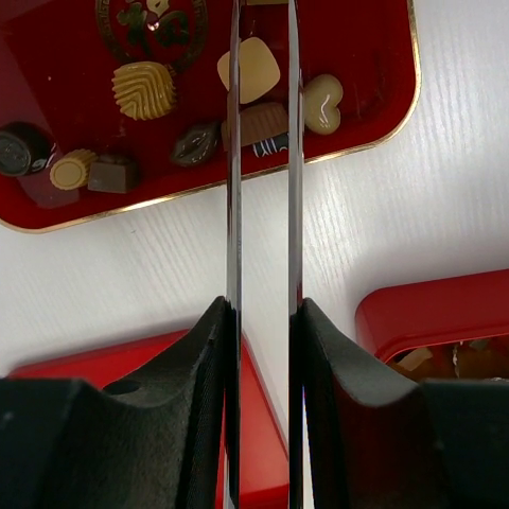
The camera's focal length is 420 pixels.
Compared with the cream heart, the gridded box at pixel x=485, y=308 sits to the right in the photo.
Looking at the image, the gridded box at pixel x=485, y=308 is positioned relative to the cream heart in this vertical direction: down.
